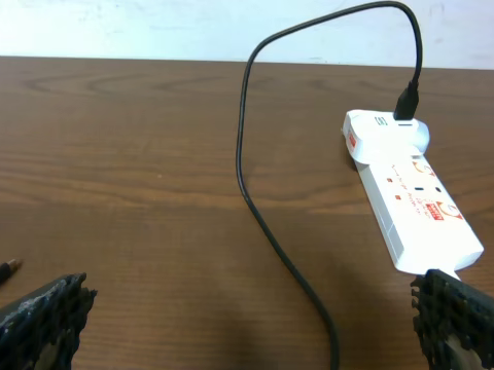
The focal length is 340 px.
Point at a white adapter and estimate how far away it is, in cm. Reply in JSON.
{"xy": [431, 242], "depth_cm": 23.5}
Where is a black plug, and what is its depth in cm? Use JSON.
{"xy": [409, 99], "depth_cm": 29.9}
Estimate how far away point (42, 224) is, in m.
0.28
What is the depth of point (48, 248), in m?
0.27
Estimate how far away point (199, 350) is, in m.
0.20
